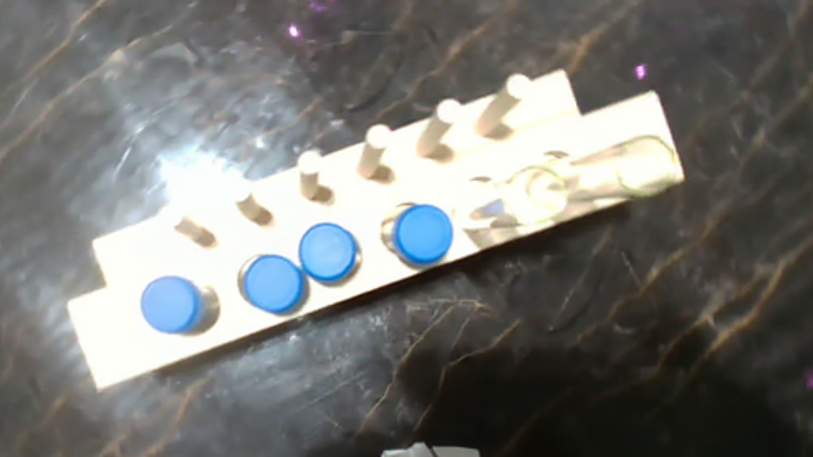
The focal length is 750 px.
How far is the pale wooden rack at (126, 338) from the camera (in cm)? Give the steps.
Actual size: about 23.8 cm
Edge pixels: (70, 316), (661, 107)
Size in the image = sqrt((661 - 70)^2 + (316 - 107)^2) = 627 px
Distance from the camera = focal length * actual size / size in the image = 750 * 23.8 / 627 = 28.5 cm
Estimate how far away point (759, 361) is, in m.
0.371
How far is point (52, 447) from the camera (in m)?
0.367
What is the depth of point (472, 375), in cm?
36.9
